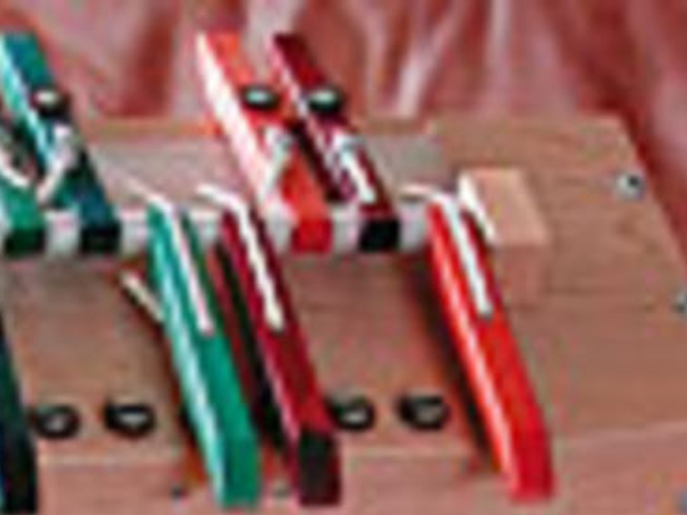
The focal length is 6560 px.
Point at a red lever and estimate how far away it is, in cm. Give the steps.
Pixel: (488, 347)
Edge pixels: (437, 196), (538, 501)
Size in pixels = sqrt((538 - 437)^2 + (501 - 196)^2) = 321 px
True size ≈ 9.9 cm
Distance = focal length * true size / size in pixels = 6560 * 9.9 / 321 = 202.3 cm
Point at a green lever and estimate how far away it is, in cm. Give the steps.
Pixel: (204, 359)
Edge pixels: (159, 202), (245, 508)
Size in pixels = sqrt((245 - 159)^2 + (508 - 202)^2) = 318 px
True size ≈ 9.7 cm
Distance = focal length * true size / size in pixels = 6560 * 9.7 / 318 = 200.1 cm
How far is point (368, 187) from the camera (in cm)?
206.7
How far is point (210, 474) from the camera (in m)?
2.001
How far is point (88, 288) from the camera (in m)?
2.041
